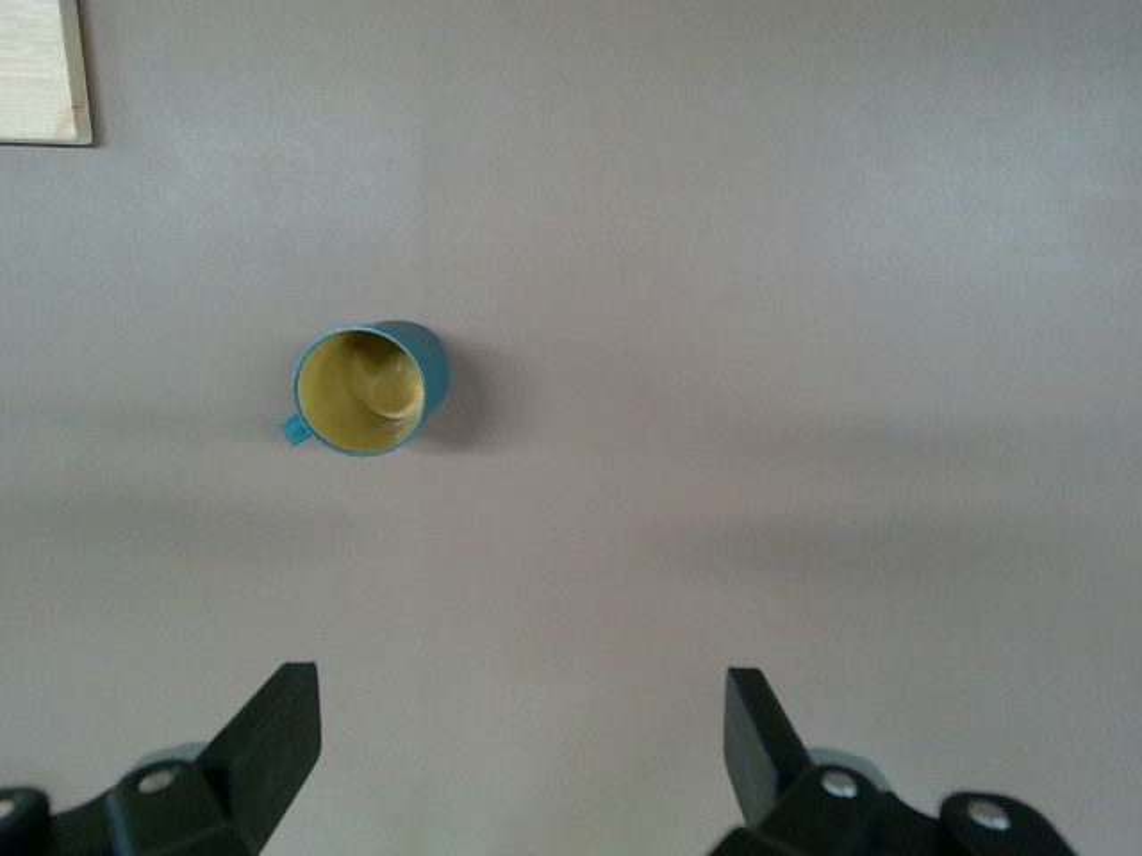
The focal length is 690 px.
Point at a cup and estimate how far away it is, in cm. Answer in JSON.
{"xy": [370, 382], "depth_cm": 51.0}
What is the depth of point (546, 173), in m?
0.486
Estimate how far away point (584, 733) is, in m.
0.576
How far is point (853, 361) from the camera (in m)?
0.511
